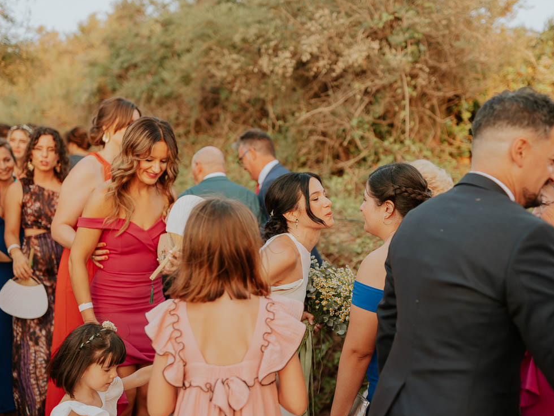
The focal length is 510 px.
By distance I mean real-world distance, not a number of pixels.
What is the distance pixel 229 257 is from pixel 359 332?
832 millimetres

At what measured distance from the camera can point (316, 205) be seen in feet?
10.5

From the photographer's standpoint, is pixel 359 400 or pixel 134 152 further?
pixel 134 152

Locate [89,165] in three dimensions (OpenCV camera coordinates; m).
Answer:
(-1.28, -0.29, 3.50)

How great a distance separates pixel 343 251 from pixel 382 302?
3.69 metres

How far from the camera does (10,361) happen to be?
4858 mm

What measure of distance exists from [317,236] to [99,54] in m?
12.4

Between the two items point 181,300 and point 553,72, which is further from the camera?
point 553,72

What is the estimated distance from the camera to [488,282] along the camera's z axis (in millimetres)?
1600

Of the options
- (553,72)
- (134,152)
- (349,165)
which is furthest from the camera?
(349,165)

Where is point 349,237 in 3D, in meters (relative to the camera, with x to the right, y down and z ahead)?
(0.87, 0.35, 6.06)

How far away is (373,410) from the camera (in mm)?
1949

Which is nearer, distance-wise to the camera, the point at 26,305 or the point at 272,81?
the point at 26,305

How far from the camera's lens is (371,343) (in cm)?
249

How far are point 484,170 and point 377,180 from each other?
106 centimetres

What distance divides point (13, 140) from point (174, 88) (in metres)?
6.52

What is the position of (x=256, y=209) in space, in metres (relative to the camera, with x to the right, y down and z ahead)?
(-0.22, 0.02, 5.46)

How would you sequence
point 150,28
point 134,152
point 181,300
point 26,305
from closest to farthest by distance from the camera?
point 181,300 < point 134,152 < point 26,305 < point 150,28

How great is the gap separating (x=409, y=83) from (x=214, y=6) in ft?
17.0

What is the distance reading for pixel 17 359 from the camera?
438 centimetres

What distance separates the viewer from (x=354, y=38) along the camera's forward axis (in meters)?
8.61

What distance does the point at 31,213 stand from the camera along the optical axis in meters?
4.27

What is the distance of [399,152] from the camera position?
8898 millimetres
